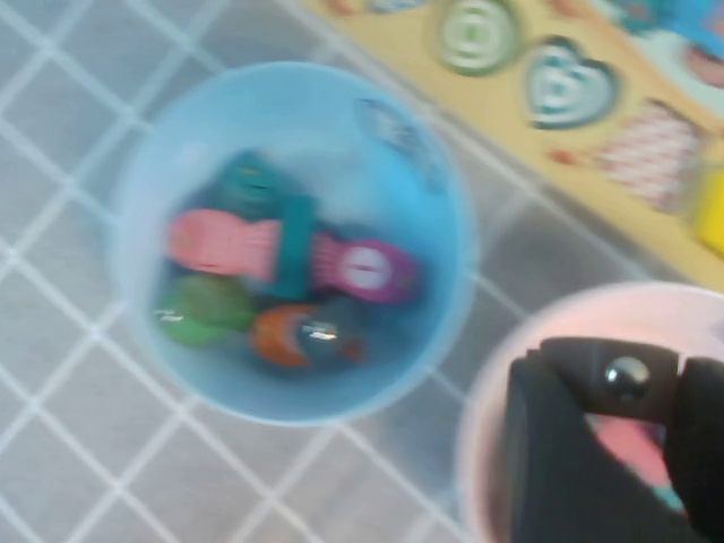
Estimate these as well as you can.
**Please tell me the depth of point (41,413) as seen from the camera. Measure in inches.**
10.8

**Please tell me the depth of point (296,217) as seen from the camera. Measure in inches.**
9.8

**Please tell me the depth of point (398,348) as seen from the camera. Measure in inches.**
9.8

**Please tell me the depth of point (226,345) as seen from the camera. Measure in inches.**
10.0

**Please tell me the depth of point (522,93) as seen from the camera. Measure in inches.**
10.2

